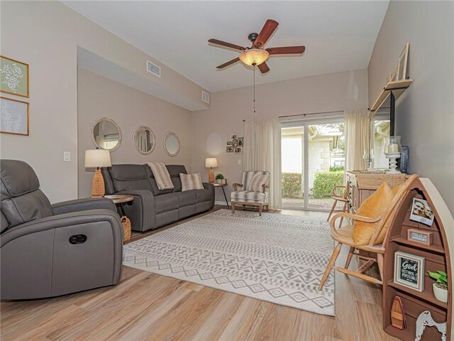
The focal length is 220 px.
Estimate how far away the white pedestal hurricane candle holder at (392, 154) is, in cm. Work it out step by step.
Opposite edges: (393, 135), (391, 173)
Physical size ≈ 35.0 cm
Size in pixels = √((393 - 391)² + (173 - 135)²) = 38 px
Depth = focal length · physical size / size in pixels = 220 · 35.0 / 38 = 202.6 cm
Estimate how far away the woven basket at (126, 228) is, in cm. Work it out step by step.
Opposite edges: (125, 215), (128, 240)
Physical size ≈ 36.0 cm
Size in pixels = √((128 - 125)² + (240 - 215)²) = 25 px
Depth = focal length · physical size / size in pixels = 220 · 36.0 / 25 = 316.8 cm
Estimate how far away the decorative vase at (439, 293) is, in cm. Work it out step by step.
Opposite edges: (440, 283), (440, 301)
Physical size ≈ 9.4 cm
Size in pixels = 301 - 283 = 18 px
Depth = focal length · physical size / size in pixels = 220 · 9.4 / 18 = 114.9 cm
